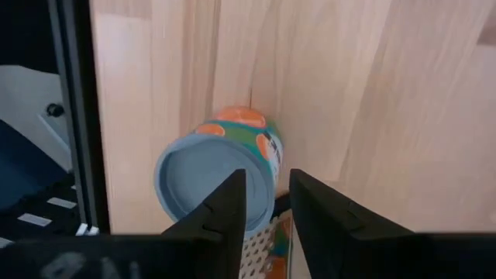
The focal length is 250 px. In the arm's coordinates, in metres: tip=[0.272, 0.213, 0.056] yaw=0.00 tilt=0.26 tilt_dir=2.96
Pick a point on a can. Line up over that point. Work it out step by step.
Can: at (235, 142)
Going straight down, the gripper lands at: (277, 168)
Offset right in the image ≈ -0.019 m
Offset up in the image ≈ 0.014 m
Image right, in the arm's axes = (cos(yaw), sin(yaw)) = (cos(0.00), sin(0.00)) = (1.000, 0.000)
Image up, in the arm's axes = (-sin(yaw), cos(yaw)) = (0.000, 1.000)
Move = offset right * image right + offset up * image up = -0.019 * (1.000, 0.000) + 0.014 * (0.000, 1.000) = (-0.019, 0.014) m
Target = tip + move = (0.272, 0.213) + (-0.019, 0.014) = (0.253, 0.227) m
Distance to move = sqrt((-0.019)^2 + 0.014^2) = 0.024 m
Already lined up (within 0.02 m)? 0.024 >= 0.02, so no
